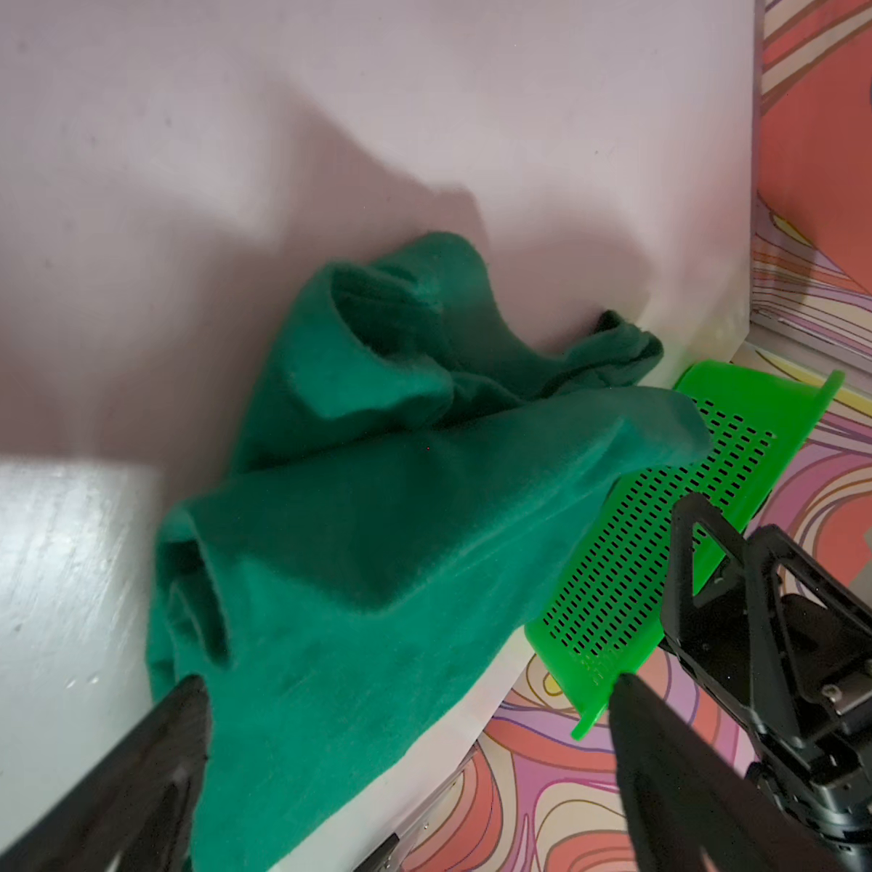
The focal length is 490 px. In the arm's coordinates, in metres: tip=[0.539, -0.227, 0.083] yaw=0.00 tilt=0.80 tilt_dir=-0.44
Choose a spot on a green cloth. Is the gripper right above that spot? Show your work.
Green cloth: pixel (389, 528)
Spot straight below the gripper: (235, 502)
Gap right in the picture ≈ 0.018 m
Gap up in the picture ≈ 0.014 m (measured parallel to the ground, though from here the point appears below the landing spot)
Picture right, in the arm's axes = (cos(yaw), sin(yaw)) = (cos(0.00), sin(0.00)) = (1.000, 0.000)
Picture up, in the arm's axes = (-sin(yaw), cos(yaw)) = (0.000, 1.000)
Move = gap right × picture right + gap up × picture up = 0.018 × (1.000, 0.000) + 0.014 × (0.000, 1.000) = (0.018, 0.014) m
Goal = tip + move = (0.539, -0.227) + (0.018, 0.014) = (0.557, -0.213) m
Distance to move = √(0.018² + 0.014²) = 0.023 m
Lined up (within 0.02 m)? 0.023 ≥ 0.02, so no
